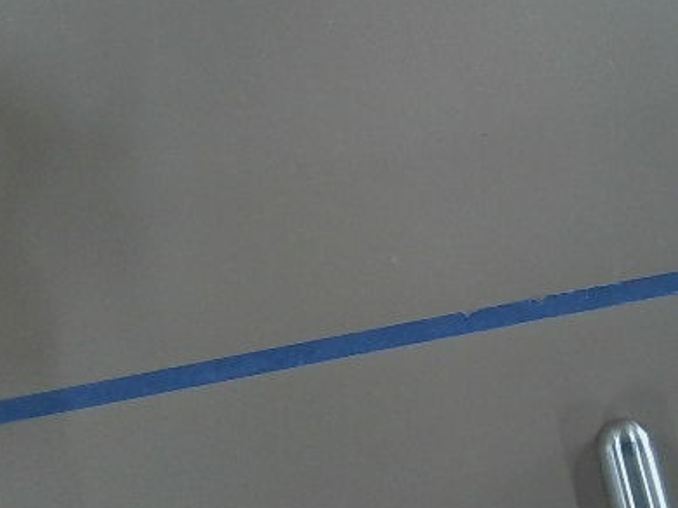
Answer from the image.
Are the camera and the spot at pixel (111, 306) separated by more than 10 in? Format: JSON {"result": true}
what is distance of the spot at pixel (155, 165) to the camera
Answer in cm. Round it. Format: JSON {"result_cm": 36}
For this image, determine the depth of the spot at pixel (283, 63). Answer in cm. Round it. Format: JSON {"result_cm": 36}
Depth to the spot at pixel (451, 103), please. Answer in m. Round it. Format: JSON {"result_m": 0.36}
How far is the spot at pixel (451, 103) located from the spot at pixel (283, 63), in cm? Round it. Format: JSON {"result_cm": 8}
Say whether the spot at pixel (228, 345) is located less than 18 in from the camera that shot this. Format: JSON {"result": true}
